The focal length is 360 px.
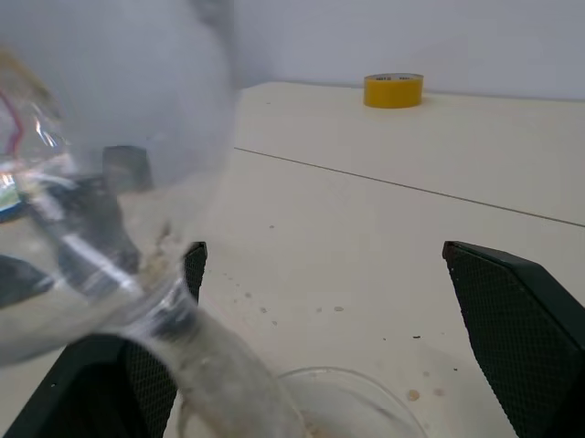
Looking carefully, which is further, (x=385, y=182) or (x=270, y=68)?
(x=270, y=68)

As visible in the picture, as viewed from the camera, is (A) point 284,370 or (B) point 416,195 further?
(B) point 416,195

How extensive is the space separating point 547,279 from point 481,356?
25mm

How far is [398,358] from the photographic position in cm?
14.0

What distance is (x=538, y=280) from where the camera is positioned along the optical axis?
2.73 inches

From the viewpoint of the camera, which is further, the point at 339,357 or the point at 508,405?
the point at 339,357

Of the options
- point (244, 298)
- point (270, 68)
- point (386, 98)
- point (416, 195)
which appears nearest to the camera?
point (244, 298)

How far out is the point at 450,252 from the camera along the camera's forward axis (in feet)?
0.321

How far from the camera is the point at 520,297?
6.9 centimetres

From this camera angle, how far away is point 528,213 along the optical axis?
22.8 cm

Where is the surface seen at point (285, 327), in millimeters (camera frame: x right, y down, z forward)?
(-1, 50, 163)

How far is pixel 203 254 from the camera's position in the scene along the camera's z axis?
9.5 cm

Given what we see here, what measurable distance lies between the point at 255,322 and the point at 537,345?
0.398ft

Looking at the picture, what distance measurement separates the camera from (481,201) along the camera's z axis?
24.8cm

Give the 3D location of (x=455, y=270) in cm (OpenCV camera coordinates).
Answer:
(4.4, 1.4, 9.5)

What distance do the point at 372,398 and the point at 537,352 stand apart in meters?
0.077

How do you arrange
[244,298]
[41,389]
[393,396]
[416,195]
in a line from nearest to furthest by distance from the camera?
[41,389] < [393,396] < [244,298] < [416,195]

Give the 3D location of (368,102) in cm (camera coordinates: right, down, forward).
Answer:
(12.1, -17.0, 53.8)

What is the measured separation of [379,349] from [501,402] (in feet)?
0.238

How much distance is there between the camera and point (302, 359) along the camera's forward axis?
14.5cm

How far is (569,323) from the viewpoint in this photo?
0.060 metres

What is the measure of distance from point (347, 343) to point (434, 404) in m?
0.039
